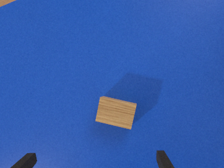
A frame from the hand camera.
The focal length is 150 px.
How big is the sideways gap from the hand to the block, and which way? No need to be exact.
Answer:
Right: 1 centimetre
Would the hand remain short of the block following a 20 centimetres forward move along its axis? Reply YES or NO.
Answer:
NO
